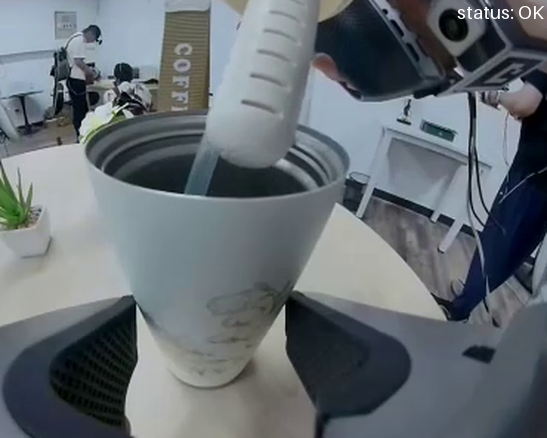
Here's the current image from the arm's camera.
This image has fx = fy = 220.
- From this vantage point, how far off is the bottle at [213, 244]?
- About 0.05 metres.
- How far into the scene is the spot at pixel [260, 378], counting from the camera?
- About 0.16 metres.
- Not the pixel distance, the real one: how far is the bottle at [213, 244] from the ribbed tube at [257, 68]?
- About 0.05 metres.
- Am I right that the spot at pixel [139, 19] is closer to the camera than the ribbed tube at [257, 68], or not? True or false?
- False.
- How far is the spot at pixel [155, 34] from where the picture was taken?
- About 2.14 metres.
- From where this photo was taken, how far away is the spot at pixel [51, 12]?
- About 1.48 metres.
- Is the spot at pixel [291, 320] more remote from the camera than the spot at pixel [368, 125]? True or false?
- False.
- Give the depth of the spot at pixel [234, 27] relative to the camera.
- About 1.86 metres.
